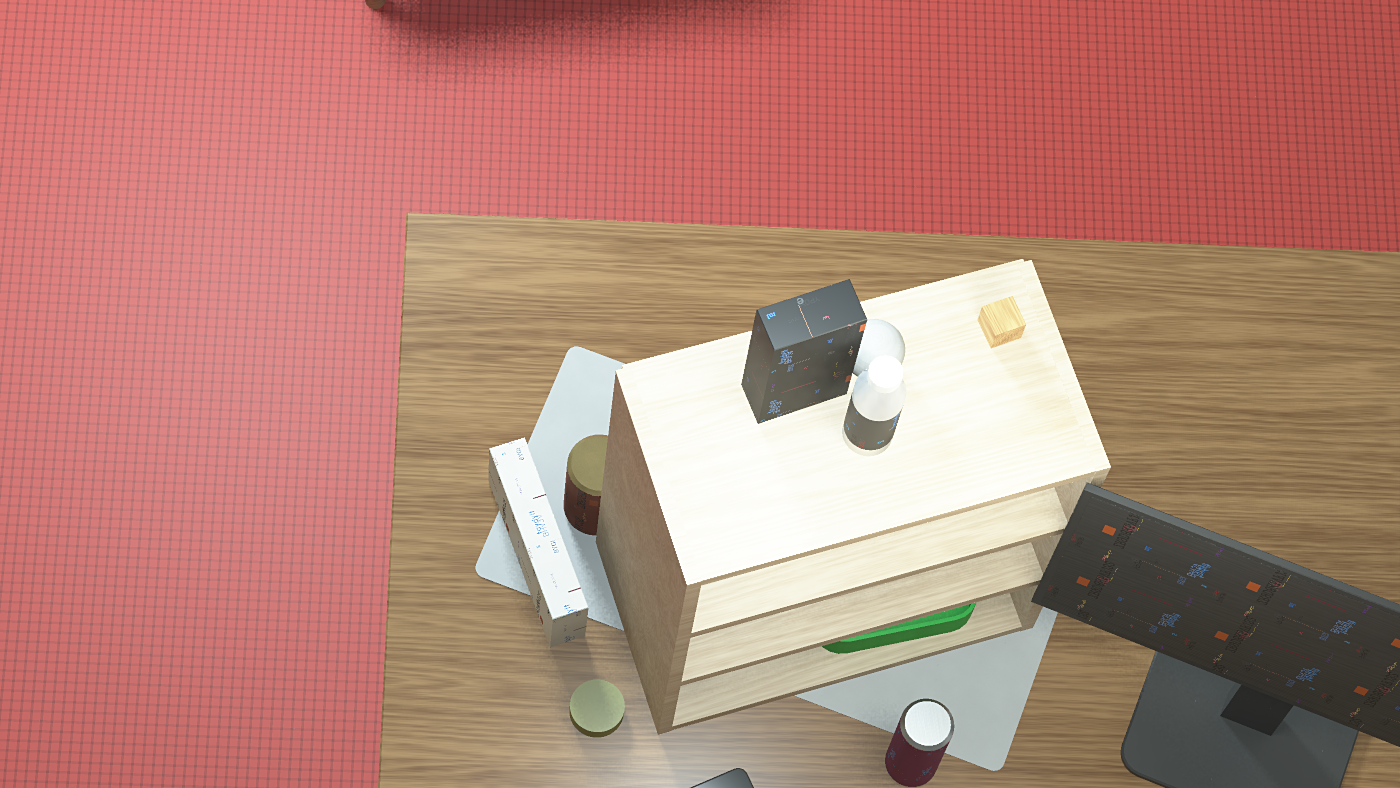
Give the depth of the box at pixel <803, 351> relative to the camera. 3.02 m.
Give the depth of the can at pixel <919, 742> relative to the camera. 3.38 m.
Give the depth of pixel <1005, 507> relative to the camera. 3.29 m.
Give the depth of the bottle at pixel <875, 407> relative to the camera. 3.05 m.
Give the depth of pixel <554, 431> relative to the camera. 3.62 m.
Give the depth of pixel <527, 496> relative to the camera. 3.49 m.
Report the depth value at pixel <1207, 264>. 3.75 m.
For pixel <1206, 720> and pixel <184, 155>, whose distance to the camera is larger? Pixel <184, 155>.
